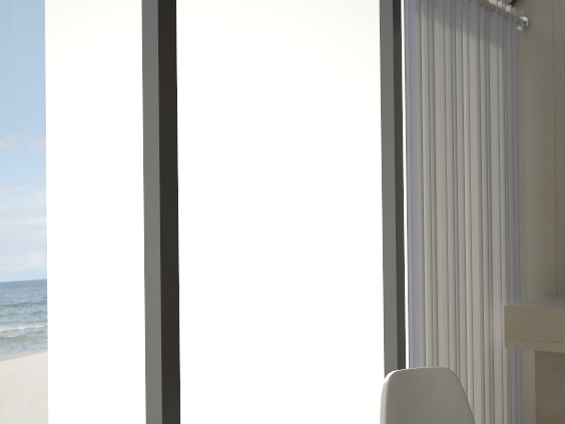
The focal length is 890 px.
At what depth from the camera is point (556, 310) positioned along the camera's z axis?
3716mm

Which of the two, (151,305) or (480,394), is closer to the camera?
(151,305)

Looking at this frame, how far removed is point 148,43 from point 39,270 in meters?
11.6

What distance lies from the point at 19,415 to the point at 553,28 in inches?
430

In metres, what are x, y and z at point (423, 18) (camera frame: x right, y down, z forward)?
(0.52, -0.72, 3.36)

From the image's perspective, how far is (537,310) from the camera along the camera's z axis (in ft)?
12.3

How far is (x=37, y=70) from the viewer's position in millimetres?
13266

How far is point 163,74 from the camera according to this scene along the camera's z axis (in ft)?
7.43

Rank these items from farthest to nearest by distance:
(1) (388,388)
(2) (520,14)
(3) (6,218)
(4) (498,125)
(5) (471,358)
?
1. (3) (6,218)
2. (2) (520,14)
3. (4) (498,125)
4. (5) (471,358)
5. (1) (388,388)

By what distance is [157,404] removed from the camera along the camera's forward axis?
225 centimetres

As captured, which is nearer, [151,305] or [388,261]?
[151,305]

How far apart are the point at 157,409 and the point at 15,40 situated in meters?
11.8

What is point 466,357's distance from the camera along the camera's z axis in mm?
3613

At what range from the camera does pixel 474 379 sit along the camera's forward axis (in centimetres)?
373

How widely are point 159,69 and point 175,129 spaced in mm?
162

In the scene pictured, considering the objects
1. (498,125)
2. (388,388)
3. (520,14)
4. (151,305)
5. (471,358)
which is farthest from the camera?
(520,14)

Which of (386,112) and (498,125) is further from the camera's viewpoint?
(498,125)

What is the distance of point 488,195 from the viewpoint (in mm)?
3903

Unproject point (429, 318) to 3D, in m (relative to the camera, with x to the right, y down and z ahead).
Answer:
(0.54, 0.39, 3.35)

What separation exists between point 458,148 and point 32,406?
11013mm

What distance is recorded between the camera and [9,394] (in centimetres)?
1294

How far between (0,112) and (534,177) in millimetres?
10230

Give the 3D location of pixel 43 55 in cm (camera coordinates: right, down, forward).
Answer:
(-367, -240, 1333)
